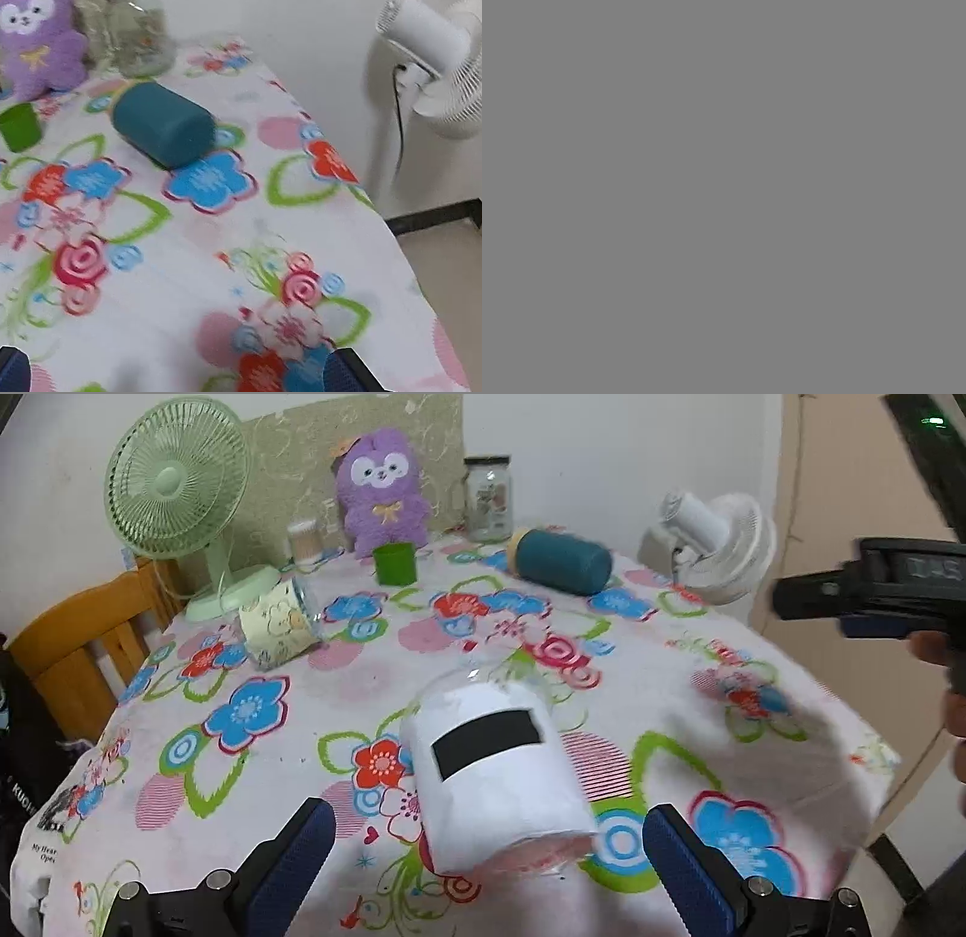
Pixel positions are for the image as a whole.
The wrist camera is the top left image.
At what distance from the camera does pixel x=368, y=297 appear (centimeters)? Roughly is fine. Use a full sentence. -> The distance from the camera to pixel x=368, y=297 is 24cm.
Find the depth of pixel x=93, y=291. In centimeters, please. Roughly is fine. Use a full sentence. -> From where the picture was taken, pixel x=93, y=291 is about 25cm away.
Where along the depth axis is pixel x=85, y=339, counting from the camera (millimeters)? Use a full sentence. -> Pixel x=85, y=339 has a depth from the camera of 221mm.
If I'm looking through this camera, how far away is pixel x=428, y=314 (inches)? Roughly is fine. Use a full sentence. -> The distance between the lens and pixel x=428, y=314 is 9in.
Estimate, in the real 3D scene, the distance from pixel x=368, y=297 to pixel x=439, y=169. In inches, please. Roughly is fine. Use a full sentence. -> The vector from pixel x=368, y=297 to pixel x=439, y=169 has a length of 38in.
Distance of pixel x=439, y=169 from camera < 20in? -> no
